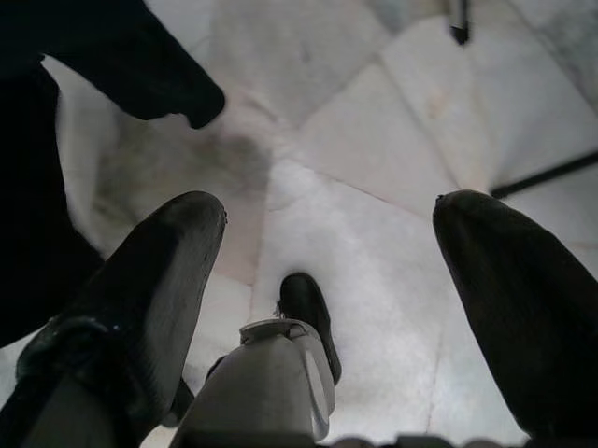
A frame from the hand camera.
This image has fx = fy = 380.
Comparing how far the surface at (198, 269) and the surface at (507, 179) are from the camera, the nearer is the surface at (198, 269).
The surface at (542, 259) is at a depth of 0.07 metres.
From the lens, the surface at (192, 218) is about 0.08 metres away.
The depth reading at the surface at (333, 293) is 0.60 metres.
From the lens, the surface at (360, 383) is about 0.59 metres away.
